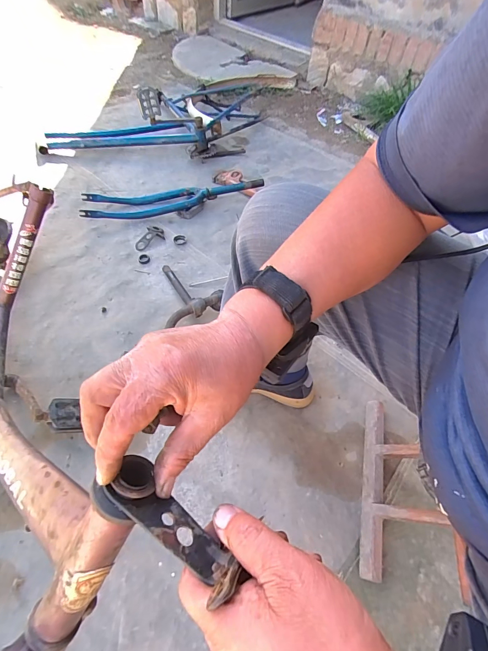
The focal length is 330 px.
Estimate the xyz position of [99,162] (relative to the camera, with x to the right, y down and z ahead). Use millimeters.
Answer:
(-537, -608, 1242)

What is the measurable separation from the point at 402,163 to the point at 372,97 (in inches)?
64.87

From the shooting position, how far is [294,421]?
724 millimetres

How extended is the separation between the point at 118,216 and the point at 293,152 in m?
0.779

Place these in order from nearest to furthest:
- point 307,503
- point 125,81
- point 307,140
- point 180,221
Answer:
point 307,503 → point 180,221 → point 307,140 → point 125,81

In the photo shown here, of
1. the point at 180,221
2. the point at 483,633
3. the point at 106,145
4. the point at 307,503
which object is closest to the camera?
the point at 483,633

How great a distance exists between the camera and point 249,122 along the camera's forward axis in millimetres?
1497

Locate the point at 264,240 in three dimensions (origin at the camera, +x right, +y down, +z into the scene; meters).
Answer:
(0.022, -0.093, 0.363)

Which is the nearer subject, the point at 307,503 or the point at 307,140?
the point at 307,503

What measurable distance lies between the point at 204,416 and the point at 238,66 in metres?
2.180

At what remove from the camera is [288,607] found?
0.172 metres

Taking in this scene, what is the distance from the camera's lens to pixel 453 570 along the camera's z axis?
1.922ft

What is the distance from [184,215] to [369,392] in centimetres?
78.5

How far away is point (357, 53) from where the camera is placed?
1.494 m

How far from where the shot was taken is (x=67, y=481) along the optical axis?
0.969 ft

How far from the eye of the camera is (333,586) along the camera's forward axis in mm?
182

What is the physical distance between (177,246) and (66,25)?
83.52 inches

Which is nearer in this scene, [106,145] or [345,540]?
[345,540]

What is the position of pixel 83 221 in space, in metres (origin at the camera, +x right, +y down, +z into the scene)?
(-0.494, -0.322, 1.030)

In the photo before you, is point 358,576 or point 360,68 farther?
point 360,68

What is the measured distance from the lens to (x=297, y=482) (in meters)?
0.649

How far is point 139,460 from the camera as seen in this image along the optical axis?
9.29 inches

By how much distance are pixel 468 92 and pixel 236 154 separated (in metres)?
1.275
